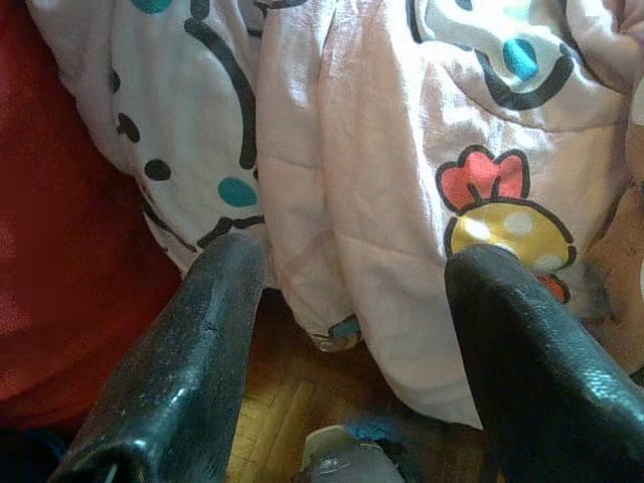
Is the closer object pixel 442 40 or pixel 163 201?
pixel 442 40

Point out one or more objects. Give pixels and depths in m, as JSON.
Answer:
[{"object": "wooden floor", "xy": [272, 424], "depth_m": 0.571}]

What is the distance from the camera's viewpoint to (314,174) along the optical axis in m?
0.245

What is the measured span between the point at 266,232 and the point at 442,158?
14.0cm

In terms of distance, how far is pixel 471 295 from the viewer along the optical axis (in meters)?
0.086

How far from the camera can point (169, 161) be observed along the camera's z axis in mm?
282

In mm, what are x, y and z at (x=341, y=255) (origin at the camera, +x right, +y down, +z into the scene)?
(12, 9, 261)

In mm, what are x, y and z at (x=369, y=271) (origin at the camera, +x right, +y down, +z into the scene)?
(30, 19, 259)

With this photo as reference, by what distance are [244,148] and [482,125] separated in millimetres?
145

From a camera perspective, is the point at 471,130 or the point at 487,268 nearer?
the point at 487,268

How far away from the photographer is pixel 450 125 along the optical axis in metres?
0.226

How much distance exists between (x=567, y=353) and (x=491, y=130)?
19.9 cm

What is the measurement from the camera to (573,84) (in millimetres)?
229

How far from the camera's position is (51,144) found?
0.944ft

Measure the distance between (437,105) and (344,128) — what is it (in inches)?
2.07

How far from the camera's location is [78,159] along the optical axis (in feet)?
1.027

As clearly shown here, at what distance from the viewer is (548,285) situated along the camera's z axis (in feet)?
0.780
